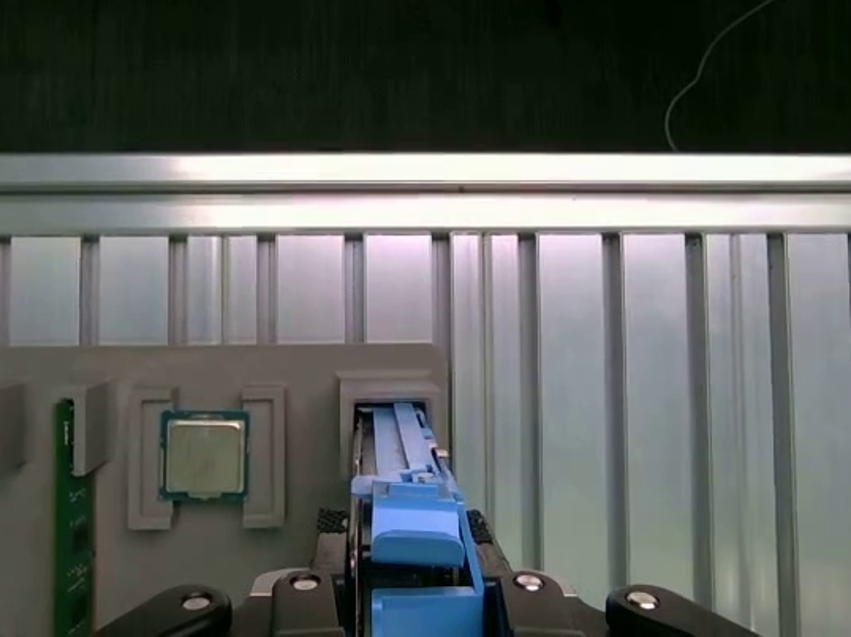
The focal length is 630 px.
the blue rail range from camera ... 4.7 inches
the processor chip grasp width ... 1.4 inches
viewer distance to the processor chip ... 10.1 inches
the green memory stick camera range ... 9.7 inches
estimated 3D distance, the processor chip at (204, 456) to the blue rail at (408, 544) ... 6.3 inches
